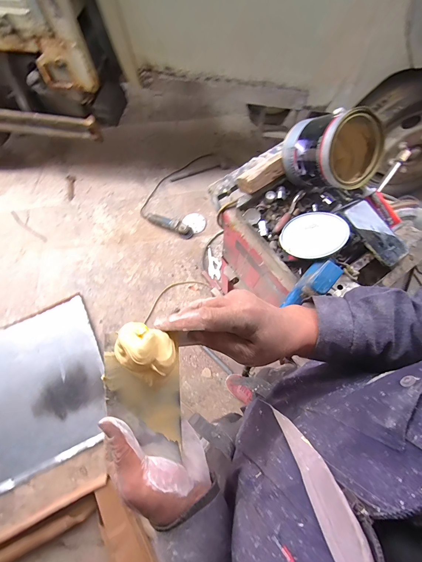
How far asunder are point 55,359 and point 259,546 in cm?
154.3

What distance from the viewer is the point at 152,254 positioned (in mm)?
1650

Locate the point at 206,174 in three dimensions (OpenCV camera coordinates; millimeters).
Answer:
(-28, -716, 1860)

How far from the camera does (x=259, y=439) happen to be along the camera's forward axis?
0.332m

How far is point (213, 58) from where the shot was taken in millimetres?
1348

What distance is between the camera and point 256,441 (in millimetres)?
334

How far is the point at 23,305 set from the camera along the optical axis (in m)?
1.576

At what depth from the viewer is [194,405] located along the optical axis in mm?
1396

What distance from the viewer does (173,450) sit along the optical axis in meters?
0.290

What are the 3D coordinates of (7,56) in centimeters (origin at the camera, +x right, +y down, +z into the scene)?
(-94.2, -103.9, 128.6)

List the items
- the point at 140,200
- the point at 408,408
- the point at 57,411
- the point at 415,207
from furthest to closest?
the point at 140,200 → the point at 57,411 → the point at 415,207 → the point at 408,408

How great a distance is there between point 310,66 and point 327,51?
82mm

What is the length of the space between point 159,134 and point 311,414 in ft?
6.817

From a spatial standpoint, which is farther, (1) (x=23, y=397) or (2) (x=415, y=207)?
(1) (x=23, y=397)

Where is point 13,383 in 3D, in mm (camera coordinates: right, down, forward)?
(-1013, 528, 1425)

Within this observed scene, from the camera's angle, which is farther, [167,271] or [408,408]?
[167,271]

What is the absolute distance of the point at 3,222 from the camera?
1.763 m

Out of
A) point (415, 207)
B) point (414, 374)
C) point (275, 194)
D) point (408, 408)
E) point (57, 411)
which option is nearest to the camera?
point (408, 408)

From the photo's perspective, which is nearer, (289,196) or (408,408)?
(408,408)

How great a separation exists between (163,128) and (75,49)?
81.1cm

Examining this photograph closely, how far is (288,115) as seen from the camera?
155.3cm

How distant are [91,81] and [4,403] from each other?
1.629 m

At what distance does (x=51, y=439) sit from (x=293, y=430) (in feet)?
5.017
